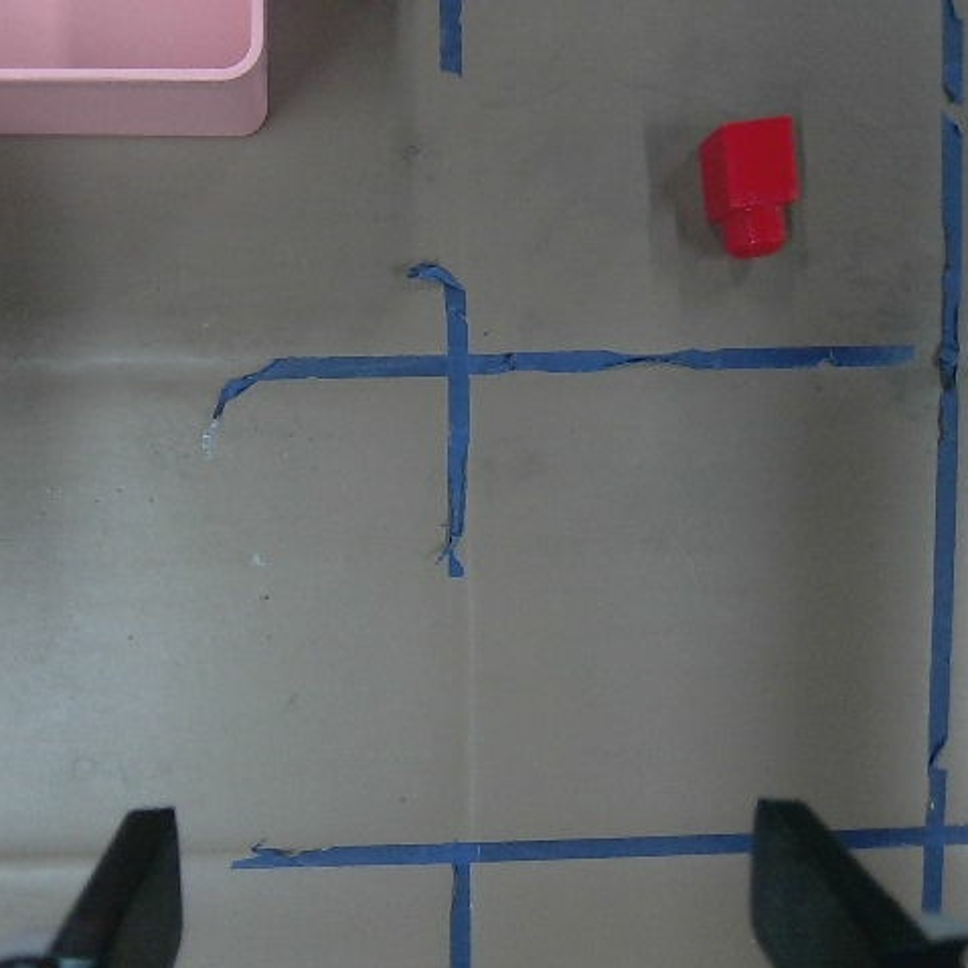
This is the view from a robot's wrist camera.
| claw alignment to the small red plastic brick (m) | right 0.144 / up 0.163 |
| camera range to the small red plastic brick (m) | 0.413 |
